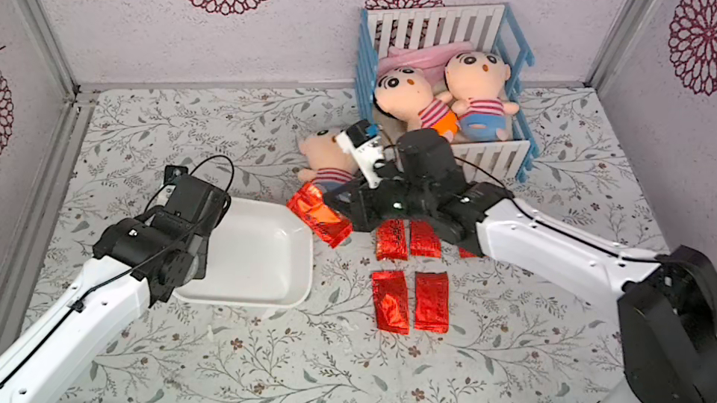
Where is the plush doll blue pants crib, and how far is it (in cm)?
(479, 78), 102.7 cm
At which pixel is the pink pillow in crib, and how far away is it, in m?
(430, 60), 1.136 m
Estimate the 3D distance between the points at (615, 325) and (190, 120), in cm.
86.8
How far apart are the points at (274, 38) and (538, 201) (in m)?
0.62
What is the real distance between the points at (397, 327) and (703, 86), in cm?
67.1
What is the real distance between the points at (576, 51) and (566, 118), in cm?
15.9
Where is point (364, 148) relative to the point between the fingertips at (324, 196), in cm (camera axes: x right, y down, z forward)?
5.4, -7.5, -7.7
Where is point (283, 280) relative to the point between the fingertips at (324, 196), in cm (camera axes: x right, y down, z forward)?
-6.7, 15.1, 9.1
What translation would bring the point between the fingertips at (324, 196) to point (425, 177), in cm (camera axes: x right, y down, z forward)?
12.1, -4.0, -15.9
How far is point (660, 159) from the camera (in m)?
1.09
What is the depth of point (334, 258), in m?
0.97
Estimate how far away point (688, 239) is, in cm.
98.8
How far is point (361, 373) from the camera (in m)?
0.85
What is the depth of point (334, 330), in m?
0.89
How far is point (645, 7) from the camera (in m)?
1.09
